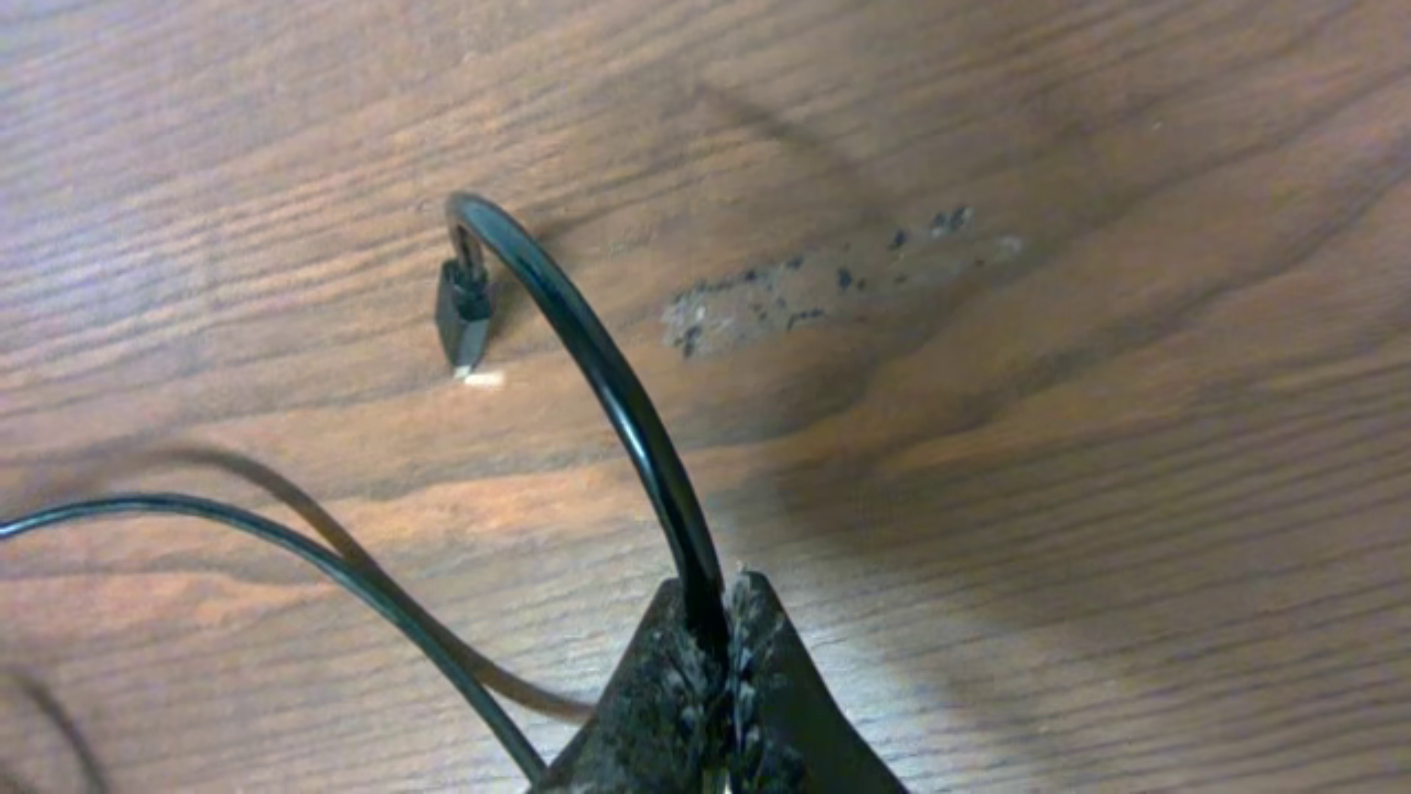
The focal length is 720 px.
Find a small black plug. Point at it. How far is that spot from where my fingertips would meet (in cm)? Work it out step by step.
Where the fingertips would meet: at (697, 656), depth ~ 9.5 cm
Small black plug: at (464, 290), depth ~ 17.1 cm
Forward = object depth - fingertip depth = 17.1 - 9.5 = 7.6 cm
Right of the fingertips ~ -5.6 cm
Down from the fingertips ~ -6.0 cm
Distance = sqrt(forward**2 + right**2 + down**2) = sqrt(7.6**2 + (-5.6)**2 + (-6.0)**2) = 11.2 cm
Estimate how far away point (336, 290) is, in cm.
19.2
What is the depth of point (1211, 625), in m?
0.138
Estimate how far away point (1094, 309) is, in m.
0.151
